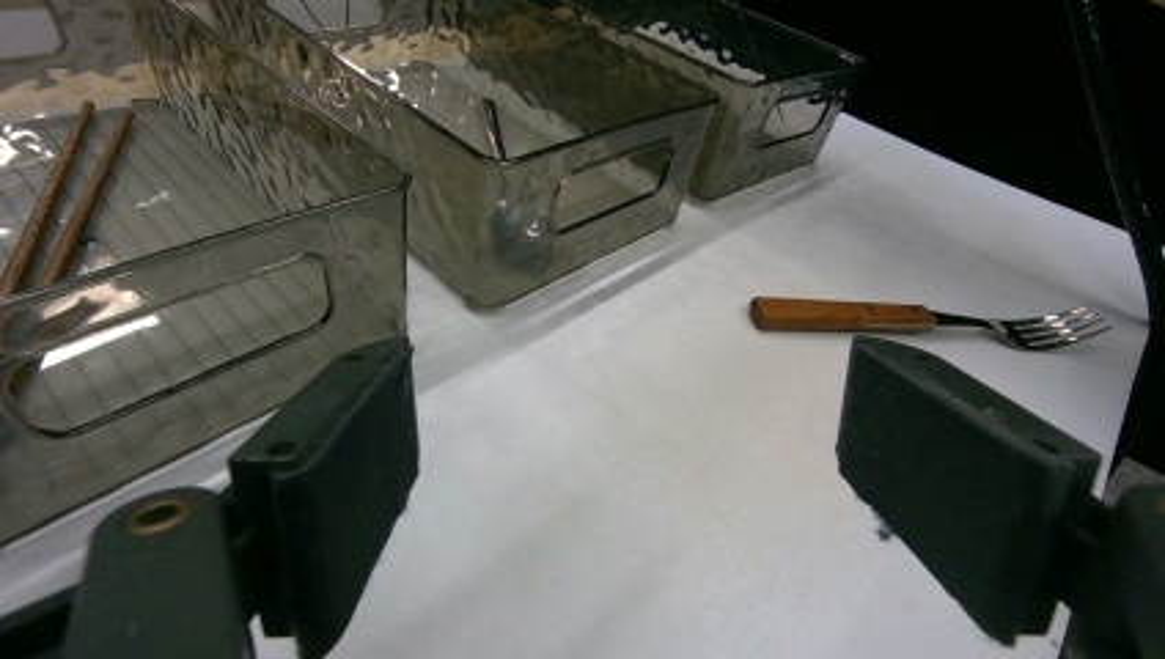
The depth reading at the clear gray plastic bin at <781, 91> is thirty-five centimetres.
